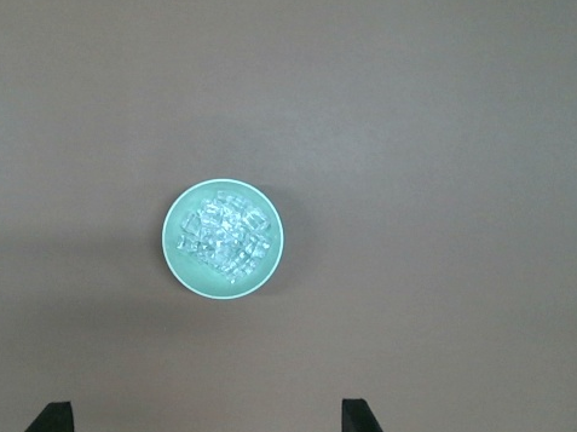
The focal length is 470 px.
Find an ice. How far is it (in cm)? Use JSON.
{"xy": [225, 234], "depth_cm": 54.4}
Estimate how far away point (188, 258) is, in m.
0.55
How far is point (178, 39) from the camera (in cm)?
54.1
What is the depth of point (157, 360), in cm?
58.6
